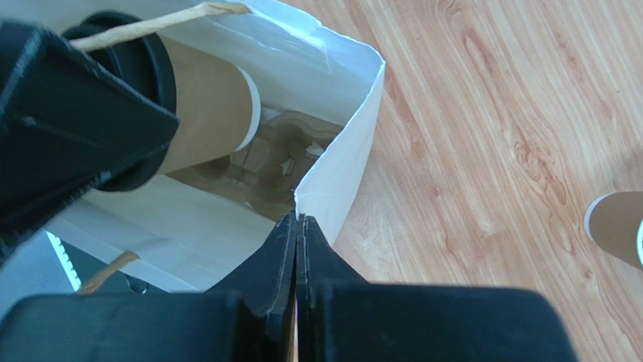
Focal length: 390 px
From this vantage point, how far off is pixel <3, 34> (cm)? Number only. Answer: 9.6
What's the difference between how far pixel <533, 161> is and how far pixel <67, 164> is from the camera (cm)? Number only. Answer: 30.5
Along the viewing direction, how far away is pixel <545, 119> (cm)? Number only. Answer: 41.8
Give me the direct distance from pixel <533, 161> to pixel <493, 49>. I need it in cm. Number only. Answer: 12.6
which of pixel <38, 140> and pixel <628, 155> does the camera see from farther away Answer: pixel <628, 155>
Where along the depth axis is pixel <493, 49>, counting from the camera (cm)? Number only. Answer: 41.3
